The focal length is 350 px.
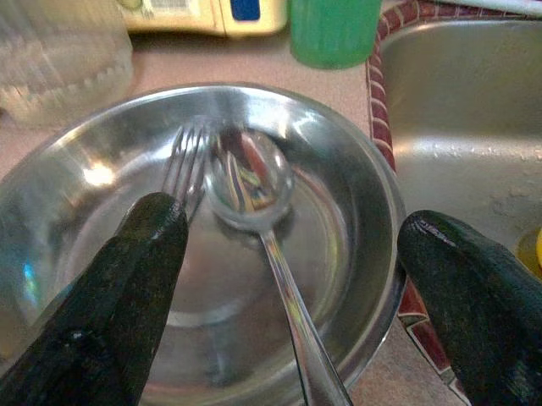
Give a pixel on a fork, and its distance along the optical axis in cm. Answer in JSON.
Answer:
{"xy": [185, 164], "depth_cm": 17.1}

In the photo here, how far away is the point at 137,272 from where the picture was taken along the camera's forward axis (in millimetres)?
68

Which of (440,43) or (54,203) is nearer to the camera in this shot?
(54,203)

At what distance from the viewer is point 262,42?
0.258m

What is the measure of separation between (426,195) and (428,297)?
30.5cm

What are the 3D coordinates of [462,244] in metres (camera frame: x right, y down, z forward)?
(0.043, 0.010, 0.077)

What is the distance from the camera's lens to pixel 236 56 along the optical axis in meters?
0.251

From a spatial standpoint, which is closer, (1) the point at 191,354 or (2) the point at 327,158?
(1) the point at 191,354

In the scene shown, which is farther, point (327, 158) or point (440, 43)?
point (440, 43)

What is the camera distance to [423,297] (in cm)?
9.1

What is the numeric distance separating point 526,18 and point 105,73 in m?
0.333

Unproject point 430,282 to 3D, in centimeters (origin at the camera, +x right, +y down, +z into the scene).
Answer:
(4.0, 2.1, 8.7)

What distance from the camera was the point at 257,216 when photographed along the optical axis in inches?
6.09

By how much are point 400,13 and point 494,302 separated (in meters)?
0.290

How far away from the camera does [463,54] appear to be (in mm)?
306

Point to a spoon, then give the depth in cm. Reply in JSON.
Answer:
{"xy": [255, 182], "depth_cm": 16.1}

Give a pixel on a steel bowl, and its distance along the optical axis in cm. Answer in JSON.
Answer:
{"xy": [373, 161], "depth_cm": 13.9}

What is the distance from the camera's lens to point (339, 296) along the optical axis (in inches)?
5.01

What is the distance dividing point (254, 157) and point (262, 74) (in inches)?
3.94

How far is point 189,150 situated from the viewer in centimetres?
17.3
